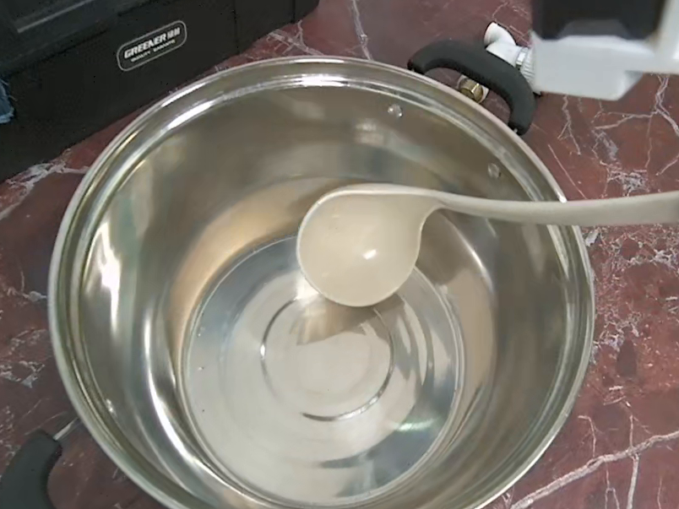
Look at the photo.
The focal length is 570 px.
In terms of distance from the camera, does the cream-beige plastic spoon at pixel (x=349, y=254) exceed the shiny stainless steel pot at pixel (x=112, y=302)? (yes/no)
yes
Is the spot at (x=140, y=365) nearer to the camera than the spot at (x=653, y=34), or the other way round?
spot at (x=653, y=34)
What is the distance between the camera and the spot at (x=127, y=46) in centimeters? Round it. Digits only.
43
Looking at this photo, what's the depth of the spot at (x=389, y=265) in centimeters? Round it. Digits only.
38
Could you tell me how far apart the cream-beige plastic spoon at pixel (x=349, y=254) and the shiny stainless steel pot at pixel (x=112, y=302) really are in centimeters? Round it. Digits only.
14
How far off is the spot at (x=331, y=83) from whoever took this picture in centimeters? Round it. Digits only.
35
